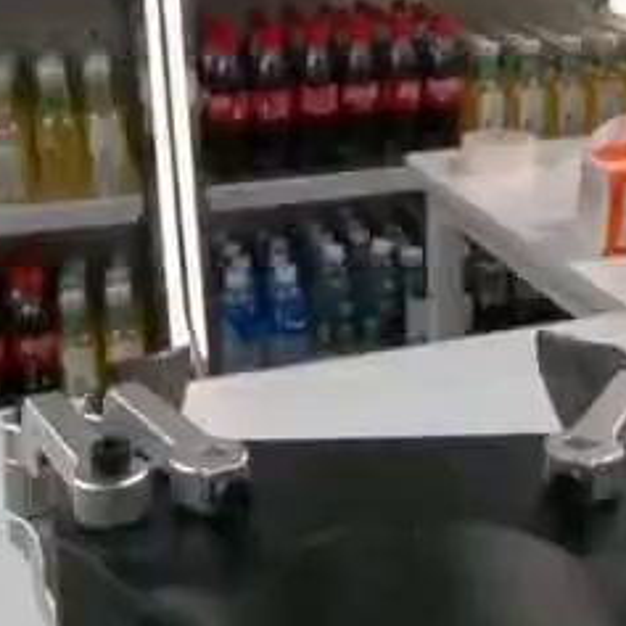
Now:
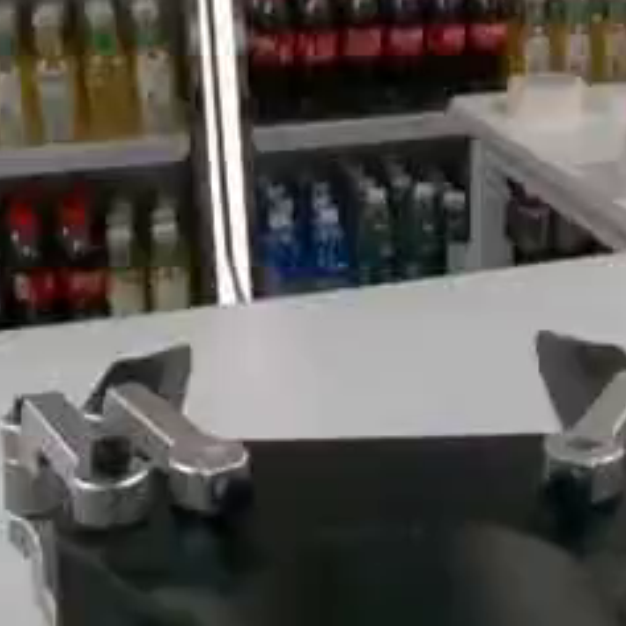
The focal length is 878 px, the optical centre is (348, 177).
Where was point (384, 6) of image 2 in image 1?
[338, 63]
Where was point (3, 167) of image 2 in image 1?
out of view
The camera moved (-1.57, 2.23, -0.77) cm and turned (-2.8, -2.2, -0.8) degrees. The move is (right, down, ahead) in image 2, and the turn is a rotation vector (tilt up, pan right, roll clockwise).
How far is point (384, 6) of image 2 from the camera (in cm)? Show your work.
Match in image 1: (338, 63)
Lens distortion: small
Corrected for the turn = (338, 63) rotated by (2.8, 2.2, 0.8) degrees = (374, 19)
Disparity in y = 19 - 6 = 13 px
Pixels from centre = 19 - 177 = -158 px
Depth = (focal length · move down - pixels from centre · move ahead) / disparity = (878 · 2.23 - (-158) · (-0.77)) / 13 = (1957.94 - 121.66) / 13 = 1836.28 / 13 = 141.3 cm
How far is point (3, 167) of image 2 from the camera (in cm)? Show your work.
Match in image 1: out of view, so can't triangulate
Depth by eye ≈ 128.1 cm
